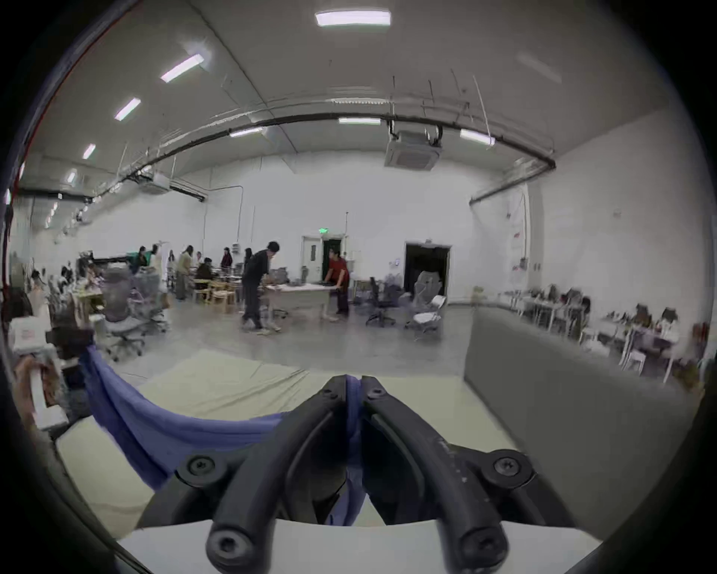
I'd like the distance from the camera to pixel [489, 290]. Answer in a sentence.
It's 22.4 ft away.
Depth check: which is nearer the camera, pixel [221, 319] or pixel [219, 306]? Answer in a sentence.
Pixel [221, 319] is nearer the lens.
Which lies at the greater depth: pixel [444, 403] or pixel [472, 228]? Answer in a sentence.
My answer is pixel [472, 228].
Find out if pixel [313, 217] is farther than 30 ft from the camera
(Y/N)
N
